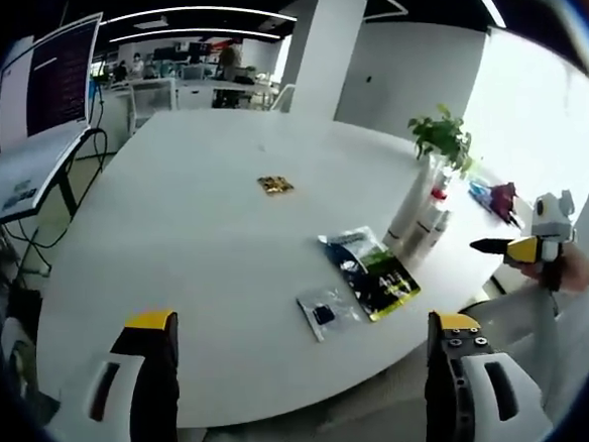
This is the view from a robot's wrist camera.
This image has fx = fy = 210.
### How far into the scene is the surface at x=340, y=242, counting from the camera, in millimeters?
340 millimeters.

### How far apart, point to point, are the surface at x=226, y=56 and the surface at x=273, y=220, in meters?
3.984 meters.

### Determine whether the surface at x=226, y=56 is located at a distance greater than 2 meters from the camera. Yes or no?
Yes.

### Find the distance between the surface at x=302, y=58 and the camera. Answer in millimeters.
2184 millimeters.

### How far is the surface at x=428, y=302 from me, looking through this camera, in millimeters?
274 millimeters.

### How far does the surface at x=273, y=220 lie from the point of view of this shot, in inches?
14.1 inches.

